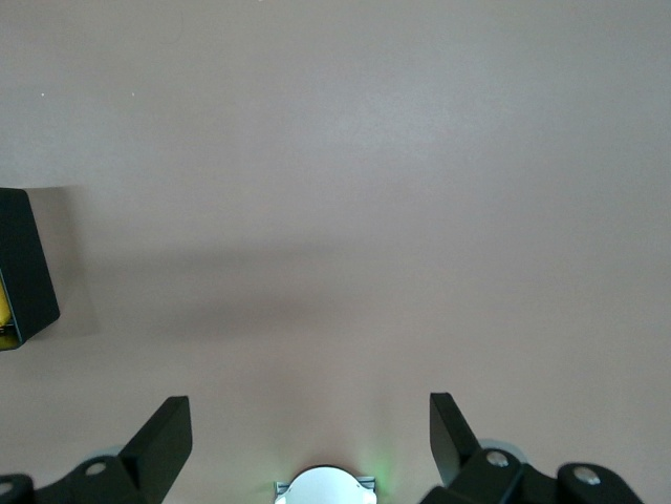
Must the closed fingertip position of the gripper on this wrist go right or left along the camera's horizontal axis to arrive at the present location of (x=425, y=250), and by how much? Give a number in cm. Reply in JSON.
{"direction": "right", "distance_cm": 15.2}

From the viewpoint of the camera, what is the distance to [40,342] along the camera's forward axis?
695 millimetres

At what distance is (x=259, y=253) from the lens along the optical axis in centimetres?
66.2

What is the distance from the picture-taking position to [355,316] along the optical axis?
0.684m

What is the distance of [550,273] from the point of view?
66.7 centimetres

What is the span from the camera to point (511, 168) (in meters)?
0.633

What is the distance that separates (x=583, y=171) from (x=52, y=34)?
833 millimetres

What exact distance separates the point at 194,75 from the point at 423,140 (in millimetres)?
360

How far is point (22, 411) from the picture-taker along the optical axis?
2.370ft

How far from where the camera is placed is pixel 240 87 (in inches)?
24.04

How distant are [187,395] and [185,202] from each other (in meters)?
0.340

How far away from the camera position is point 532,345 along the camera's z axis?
0.693 m

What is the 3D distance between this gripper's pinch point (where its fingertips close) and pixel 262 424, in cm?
62.6

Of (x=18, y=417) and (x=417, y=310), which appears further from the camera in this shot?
(x=18, y=417)

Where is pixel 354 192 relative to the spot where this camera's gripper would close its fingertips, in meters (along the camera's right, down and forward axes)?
(0.037, -0.156, 0.478)

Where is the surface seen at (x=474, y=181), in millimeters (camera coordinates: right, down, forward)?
(214, -114, 637)

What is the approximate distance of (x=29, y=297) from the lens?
62.0cm

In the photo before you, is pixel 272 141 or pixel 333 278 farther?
pixel 333 278

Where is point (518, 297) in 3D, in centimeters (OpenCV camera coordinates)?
(30.1, 7.3, 67.5)

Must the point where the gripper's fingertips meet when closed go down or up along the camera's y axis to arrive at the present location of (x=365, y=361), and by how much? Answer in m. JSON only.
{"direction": "down", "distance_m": 0.126}

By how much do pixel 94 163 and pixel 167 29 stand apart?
0.763 ft

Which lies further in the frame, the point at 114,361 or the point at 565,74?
the point at 114,361

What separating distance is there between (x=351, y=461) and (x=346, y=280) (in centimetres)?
34.3

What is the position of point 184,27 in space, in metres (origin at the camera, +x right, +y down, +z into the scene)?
(-0.228, -0.333, 0.594)

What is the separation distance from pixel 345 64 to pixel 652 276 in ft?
1.990
